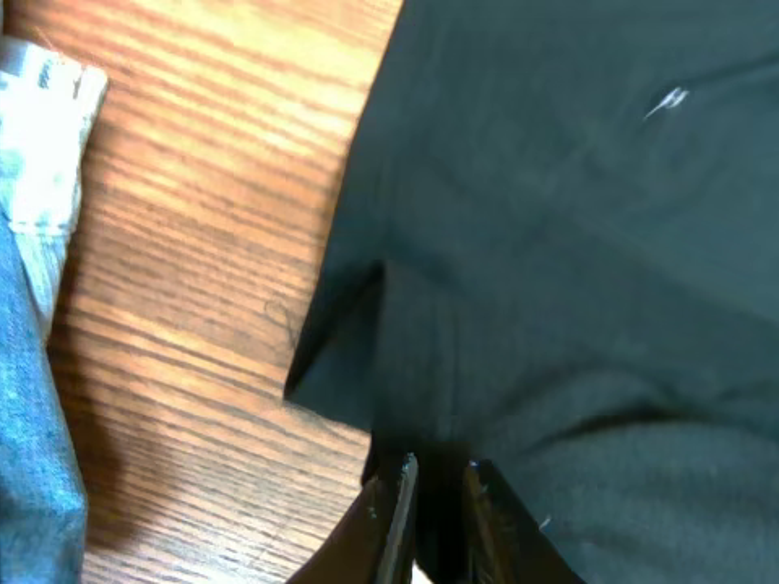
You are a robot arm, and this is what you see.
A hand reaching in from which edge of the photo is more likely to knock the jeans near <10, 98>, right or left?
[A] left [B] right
[A]
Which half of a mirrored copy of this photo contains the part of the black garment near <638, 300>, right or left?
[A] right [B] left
[B]
